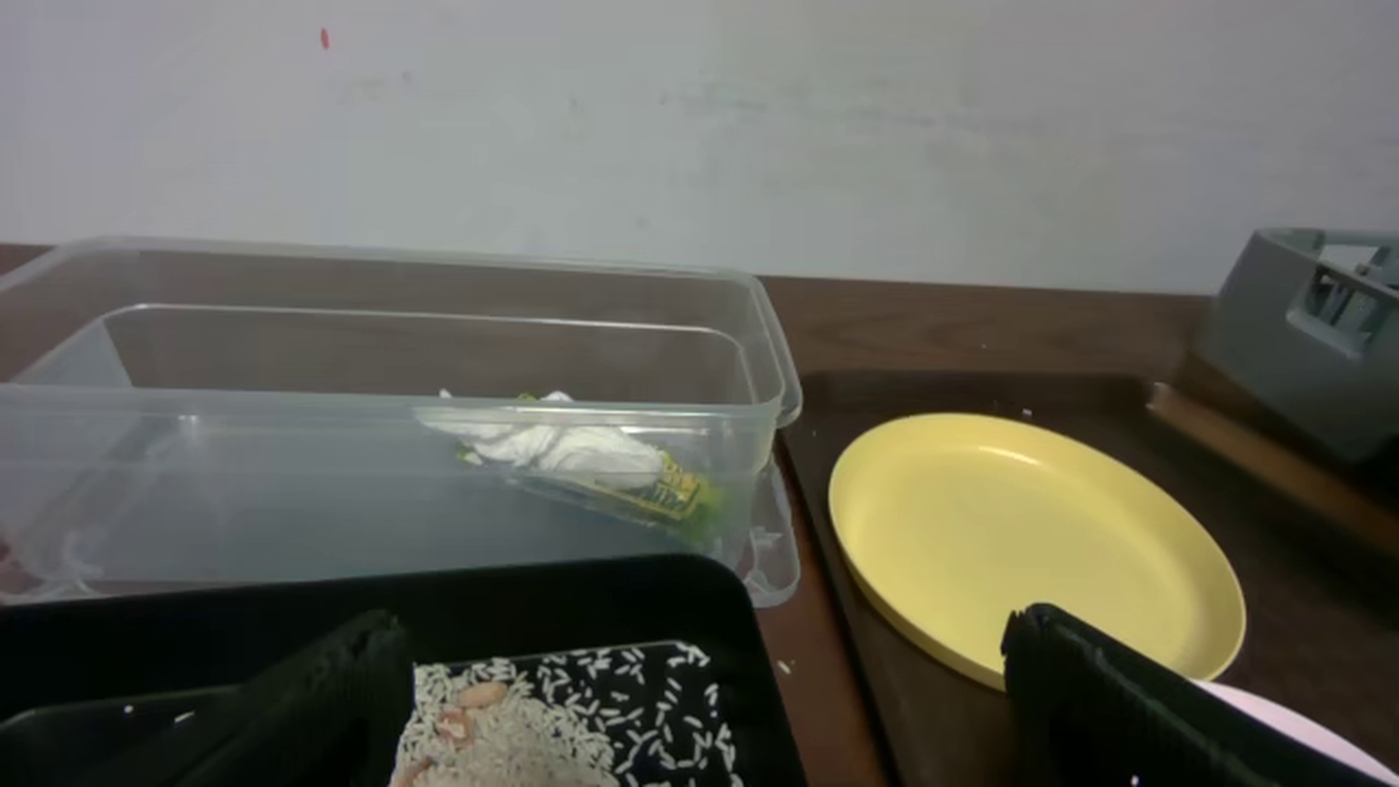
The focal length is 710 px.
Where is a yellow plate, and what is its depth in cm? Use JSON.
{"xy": [993, 521], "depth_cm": 36.0}
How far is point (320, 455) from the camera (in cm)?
25.0
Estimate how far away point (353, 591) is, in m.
0.245
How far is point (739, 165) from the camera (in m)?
0.562
